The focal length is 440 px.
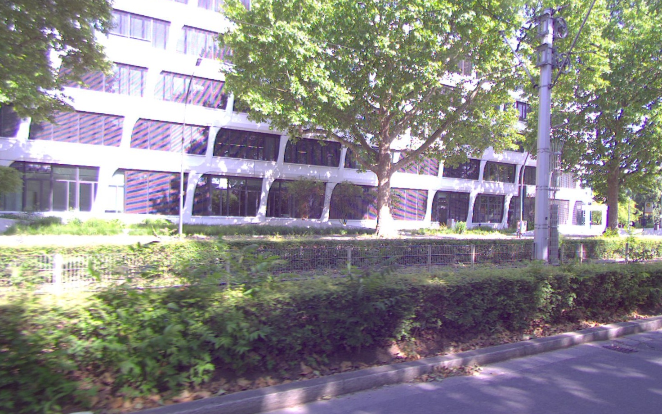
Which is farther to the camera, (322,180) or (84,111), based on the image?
(322,180)

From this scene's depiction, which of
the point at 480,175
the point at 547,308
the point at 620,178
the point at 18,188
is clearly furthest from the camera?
the point at 480,175

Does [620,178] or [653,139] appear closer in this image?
[653,139]

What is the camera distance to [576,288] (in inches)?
266

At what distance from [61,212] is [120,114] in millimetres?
7730

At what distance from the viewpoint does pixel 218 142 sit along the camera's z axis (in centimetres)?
3475

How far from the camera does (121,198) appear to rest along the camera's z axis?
31.5 m

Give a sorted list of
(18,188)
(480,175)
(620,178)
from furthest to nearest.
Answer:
1. (480,175)
2. (620,178)
3. (18,188)

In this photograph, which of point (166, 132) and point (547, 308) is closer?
point (547, 308)

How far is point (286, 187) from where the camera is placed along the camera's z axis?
32.6 metres

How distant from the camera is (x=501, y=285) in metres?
5.72

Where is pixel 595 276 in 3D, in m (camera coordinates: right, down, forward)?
(4.21, 1.07, 6.90)

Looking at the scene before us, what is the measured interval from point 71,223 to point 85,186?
845 cm

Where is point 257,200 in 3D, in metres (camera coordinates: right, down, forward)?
(-5.95, -0.48, 36.28)

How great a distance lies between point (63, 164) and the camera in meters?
30.7

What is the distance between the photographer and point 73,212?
92.0ft

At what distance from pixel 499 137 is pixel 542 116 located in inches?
931

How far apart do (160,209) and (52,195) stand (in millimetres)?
9213

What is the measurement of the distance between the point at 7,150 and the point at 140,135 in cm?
773

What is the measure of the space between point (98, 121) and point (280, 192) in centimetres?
1315

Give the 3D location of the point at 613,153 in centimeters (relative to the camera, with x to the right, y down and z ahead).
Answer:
(2501, -454, 3853)

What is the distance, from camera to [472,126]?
3482 centimetres

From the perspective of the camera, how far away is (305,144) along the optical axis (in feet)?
126
